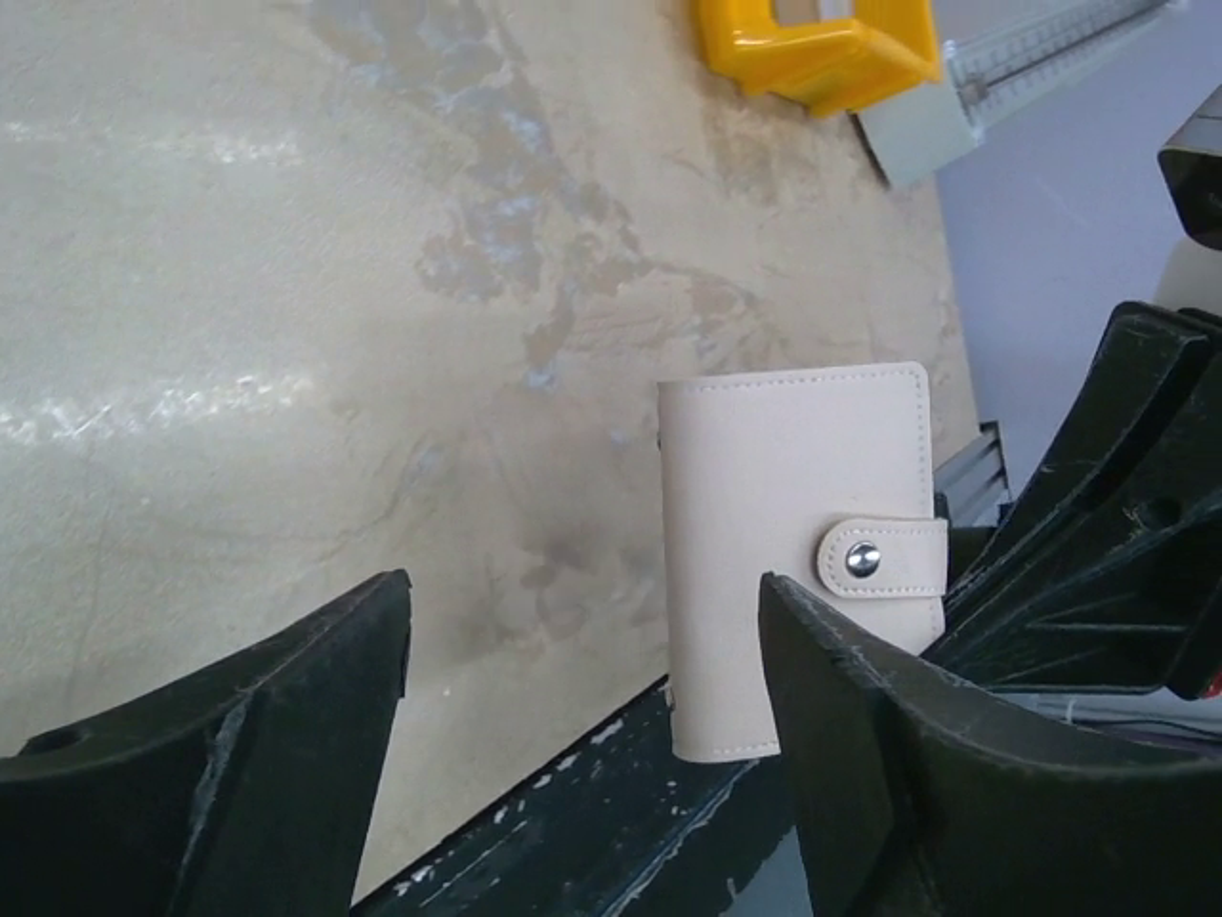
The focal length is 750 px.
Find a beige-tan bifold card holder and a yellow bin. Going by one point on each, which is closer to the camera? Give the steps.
Beige-tan bifold card holder: at (795, 472), depth ≈ 19.5 cm
Yellow bin: at (833, 65), depth ≈ 41.0 cm
Depths: 19.5 < 41.0
Answer: beige-tan bifold card holder
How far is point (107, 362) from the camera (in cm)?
18.4
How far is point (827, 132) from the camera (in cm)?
52.1
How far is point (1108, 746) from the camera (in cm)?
6.7
